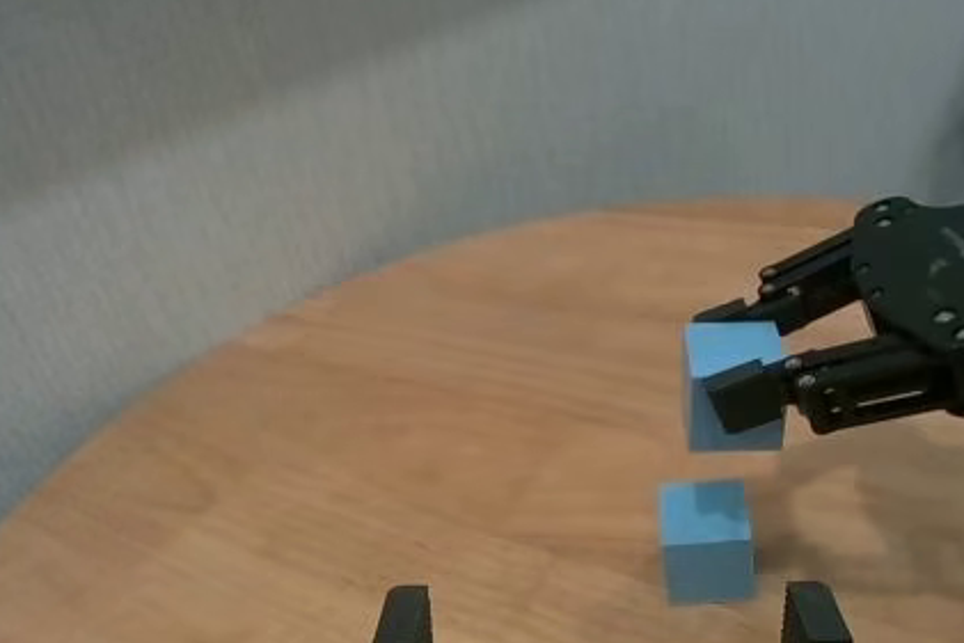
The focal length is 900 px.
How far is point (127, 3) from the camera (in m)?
0.440
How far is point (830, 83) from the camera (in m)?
0.922
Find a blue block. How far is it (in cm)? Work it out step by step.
Position in the image: (706, 516)
Edges: (702, 483), (710, 600)
Span in pixels = sqrt((710 - 702)^2 + (600 - 483)^2) = 117 px
Actual span: about 4.0 cm
Depth = focal length * actual span / span in pixels = 900 * 4.0 / 117 = 30.8 cm
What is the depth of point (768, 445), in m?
0.283
